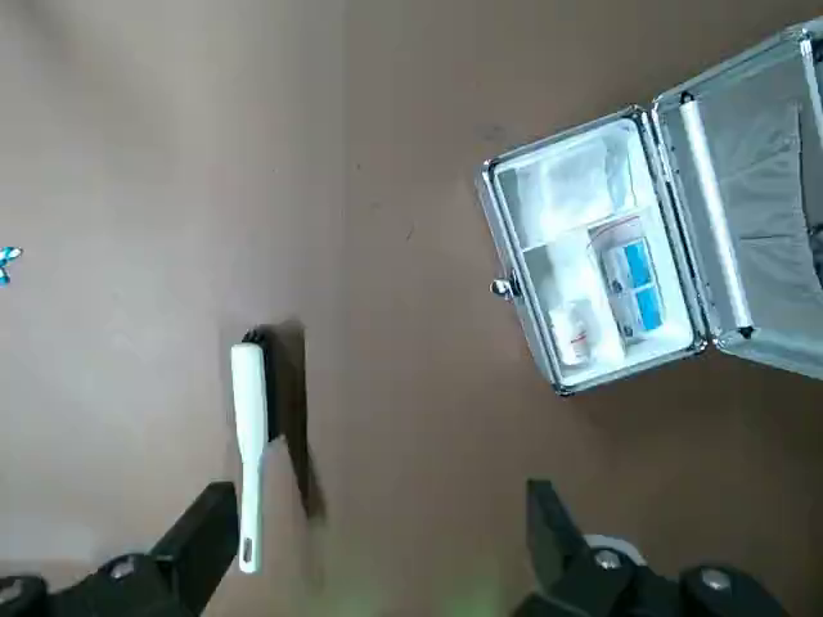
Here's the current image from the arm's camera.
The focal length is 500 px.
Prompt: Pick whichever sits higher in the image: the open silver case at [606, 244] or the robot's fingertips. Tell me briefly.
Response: The open silver case at [606, 244] is higher in the image.

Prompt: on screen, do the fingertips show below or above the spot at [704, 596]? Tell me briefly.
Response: The fingertips appear above the spot at [704, 596] in the photo.

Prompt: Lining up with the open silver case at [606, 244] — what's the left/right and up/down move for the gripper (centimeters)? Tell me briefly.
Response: That's 20.3 cm right and 8.0 cm up.

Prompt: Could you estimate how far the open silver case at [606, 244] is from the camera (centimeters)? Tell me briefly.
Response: About 50.5 cm from the camera.

